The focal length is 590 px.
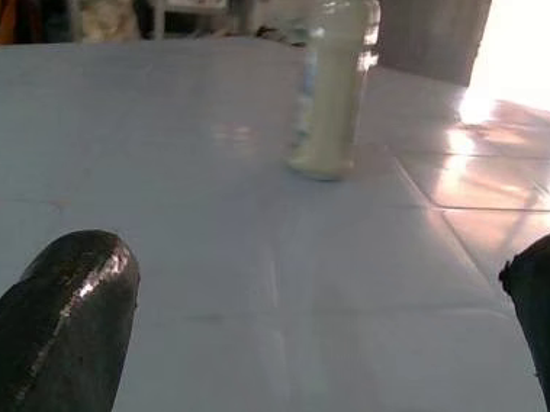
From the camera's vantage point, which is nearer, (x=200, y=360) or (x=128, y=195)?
(x=200, y=360)

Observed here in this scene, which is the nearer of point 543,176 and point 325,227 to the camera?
point 325,227

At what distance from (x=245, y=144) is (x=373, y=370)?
263 mm

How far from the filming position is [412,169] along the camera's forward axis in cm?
45.1

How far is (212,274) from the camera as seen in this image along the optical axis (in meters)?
0.267

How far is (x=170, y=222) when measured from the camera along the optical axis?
12.28 inches

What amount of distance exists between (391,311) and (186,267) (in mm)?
93

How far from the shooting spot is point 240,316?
0.237m

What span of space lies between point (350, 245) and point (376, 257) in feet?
0.054

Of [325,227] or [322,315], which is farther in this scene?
[325,227]

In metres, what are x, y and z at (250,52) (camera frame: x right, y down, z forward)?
(-0.035, -0.218, 0.854)

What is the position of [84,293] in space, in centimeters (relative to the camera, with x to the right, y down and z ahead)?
(-2.5, 1.1, 7.7)

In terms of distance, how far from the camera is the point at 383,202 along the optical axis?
378 millimetres

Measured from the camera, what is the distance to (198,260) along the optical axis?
10.90 inches

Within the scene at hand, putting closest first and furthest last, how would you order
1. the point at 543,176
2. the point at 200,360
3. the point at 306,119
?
the point at 200,360 → the point at 306,119 → the point at 543,176

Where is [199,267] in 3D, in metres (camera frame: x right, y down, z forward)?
(-0.035, 0.028, 0.271)

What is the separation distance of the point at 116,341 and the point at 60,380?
0.017 metres

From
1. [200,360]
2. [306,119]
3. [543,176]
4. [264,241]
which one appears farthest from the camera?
[543,176]

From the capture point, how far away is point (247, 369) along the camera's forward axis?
8.20 inches

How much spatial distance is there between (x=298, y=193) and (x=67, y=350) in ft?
0.998

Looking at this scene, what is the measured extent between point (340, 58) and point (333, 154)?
0.200ft

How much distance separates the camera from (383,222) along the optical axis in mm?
349

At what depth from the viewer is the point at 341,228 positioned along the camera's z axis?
332 mm
